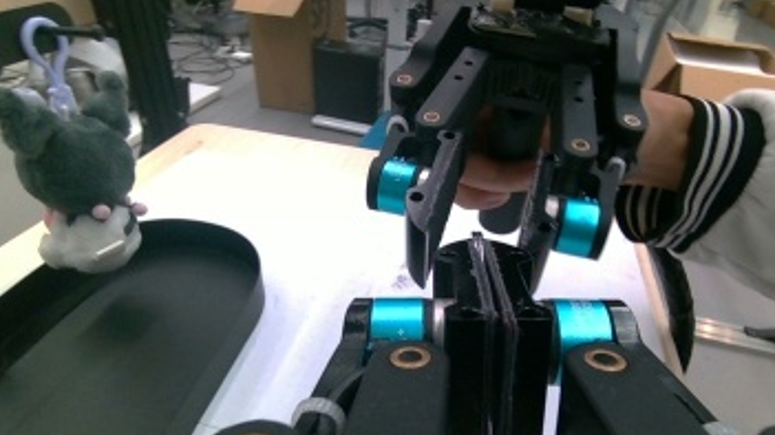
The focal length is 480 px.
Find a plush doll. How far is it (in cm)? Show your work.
Pixel: (73, 157)
Edges: (56, 113), (82, 270)
Apparent span = sqrt((82 - 56)^2 + (270 - 113)^2) = 159 px
Physical span: about 10.0 cm
Distance = focal length * physical span / apparent span = 480 * 10.0 / 159 = 30.2 cm
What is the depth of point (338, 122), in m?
2.194
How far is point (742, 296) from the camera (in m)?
1.516
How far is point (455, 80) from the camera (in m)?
0.169
